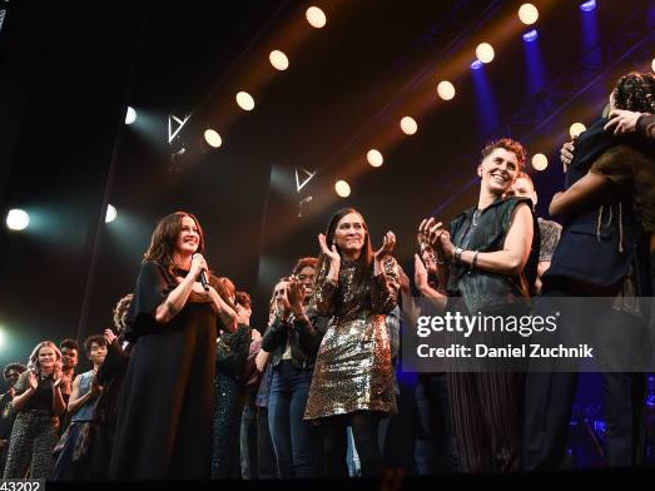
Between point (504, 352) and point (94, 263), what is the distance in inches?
163

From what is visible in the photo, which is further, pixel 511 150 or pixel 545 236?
pixel 545 236

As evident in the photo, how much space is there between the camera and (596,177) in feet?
9.33

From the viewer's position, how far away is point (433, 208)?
7780 mm

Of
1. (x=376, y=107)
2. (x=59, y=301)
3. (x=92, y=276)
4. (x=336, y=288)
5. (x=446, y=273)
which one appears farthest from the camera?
(x=376, y=107)

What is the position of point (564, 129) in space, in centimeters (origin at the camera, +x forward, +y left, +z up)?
(704, -213, 104)

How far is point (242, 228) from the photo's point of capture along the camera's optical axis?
25.6ft

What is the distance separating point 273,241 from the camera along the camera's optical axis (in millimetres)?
8036

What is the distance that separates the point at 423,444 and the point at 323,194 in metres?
4.07

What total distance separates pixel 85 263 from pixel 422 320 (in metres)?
2.47

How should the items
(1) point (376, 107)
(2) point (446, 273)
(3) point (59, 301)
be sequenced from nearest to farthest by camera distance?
(2) point (446, 273), (3) point (59, 301), (1) point (376, 107)

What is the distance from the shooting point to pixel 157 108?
704cm

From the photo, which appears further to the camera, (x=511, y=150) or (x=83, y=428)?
(x=83, y=428)

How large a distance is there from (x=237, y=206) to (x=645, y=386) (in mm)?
5554

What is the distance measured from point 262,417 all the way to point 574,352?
109 inches

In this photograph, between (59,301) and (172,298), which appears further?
(59,301)

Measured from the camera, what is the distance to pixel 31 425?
5771mm

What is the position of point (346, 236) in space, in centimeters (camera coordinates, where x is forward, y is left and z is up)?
(402, -10, 5)

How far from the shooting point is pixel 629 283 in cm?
274

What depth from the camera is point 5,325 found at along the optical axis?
14.5 ft

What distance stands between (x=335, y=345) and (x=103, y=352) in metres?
2.53

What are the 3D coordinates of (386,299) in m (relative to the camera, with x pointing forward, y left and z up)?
(3.83, -0.29, -0.27)

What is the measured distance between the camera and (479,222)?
3.25 m
